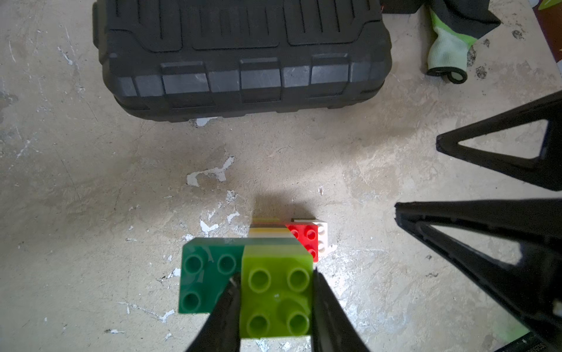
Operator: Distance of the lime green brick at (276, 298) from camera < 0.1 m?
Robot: Yes
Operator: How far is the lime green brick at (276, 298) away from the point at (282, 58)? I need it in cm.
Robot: 17.4 cm or so.
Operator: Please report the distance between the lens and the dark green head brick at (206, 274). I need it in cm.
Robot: The depth is 10.0 cm.
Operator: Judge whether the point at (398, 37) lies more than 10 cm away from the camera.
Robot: Yes
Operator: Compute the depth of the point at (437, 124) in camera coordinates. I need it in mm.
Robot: It's 277 mm away.
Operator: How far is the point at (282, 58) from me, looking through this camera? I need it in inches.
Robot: 7.0 in from the camera.
